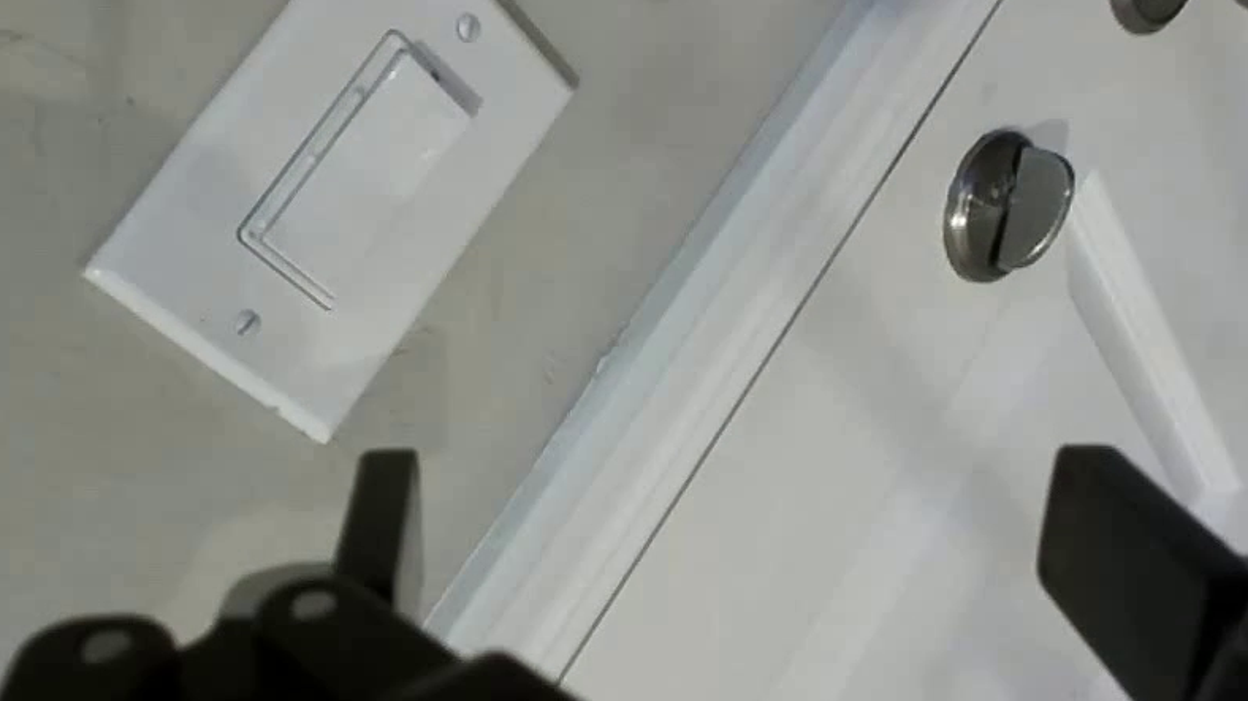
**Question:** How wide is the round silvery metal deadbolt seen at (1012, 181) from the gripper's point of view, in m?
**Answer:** 0.046 metres

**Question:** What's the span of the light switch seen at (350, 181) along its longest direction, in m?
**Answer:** 0.067 metres

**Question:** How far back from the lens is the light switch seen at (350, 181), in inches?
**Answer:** 11.6 inches

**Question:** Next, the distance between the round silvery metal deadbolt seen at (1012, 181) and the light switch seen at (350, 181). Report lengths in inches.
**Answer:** 11.7 inches

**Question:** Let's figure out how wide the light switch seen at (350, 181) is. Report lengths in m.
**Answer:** 0.032 metres

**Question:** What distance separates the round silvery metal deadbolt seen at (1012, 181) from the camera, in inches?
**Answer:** 18.4 inches

